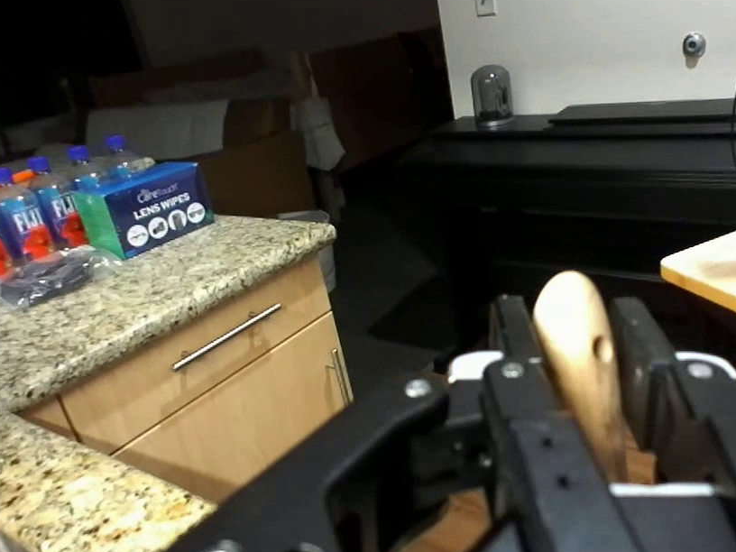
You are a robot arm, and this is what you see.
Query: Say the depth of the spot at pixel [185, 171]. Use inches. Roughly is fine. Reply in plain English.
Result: The distance between the lens and the spot at pixel [185, 171] is 48 in.
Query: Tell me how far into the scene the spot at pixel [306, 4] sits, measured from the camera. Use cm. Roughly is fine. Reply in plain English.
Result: In this image, the depth of the spot at pixel [306, 4] is roughly 416 cm.
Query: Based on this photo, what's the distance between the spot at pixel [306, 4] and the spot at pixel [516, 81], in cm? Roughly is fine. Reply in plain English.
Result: The Euclidean distance from the spot at pixel [306, 4] to the spot at pixel [516, 81] measures 255 cm.
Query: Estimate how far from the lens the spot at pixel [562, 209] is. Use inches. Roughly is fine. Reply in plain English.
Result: The spot at pixel [562, 209] appears at a camera distance of 65 in.
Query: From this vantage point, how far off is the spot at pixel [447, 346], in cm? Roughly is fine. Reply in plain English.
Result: The distance from the camera to the spot at pixel [447, 346] is 227 cm.
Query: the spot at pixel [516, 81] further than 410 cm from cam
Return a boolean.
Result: False
